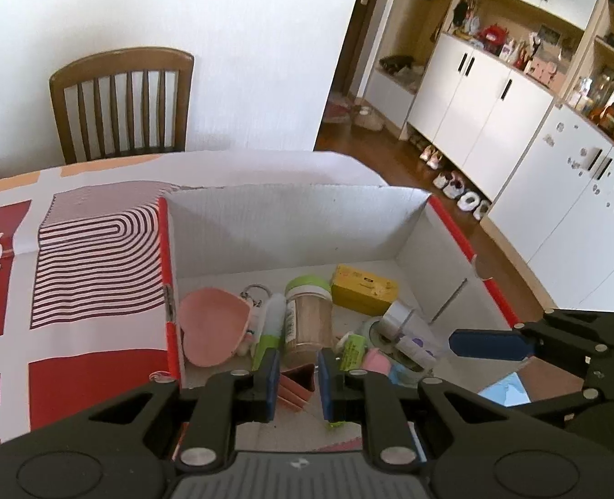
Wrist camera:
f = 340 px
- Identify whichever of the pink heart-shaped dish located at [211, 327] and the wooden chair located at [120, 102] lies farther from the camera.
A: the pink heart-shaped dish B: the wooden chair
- B
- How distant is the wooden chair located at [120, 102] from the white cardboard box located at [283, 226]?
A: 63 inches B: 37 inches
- B
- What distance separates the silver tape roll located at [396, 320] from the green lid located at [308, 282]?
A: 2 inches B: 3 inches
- B
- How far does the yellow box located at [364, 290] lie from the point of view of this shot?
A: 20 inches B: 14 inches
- B
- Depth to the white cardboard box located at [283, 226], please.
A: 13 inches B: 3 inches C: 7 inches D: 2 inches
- A
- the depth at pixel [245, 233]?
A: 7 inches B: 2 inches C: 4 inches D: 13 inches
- D
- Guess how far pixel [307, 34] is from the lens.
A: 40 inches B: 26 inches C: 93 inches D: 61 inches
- A
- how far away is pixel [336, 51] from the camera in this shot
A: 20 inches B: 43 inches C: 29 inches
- B
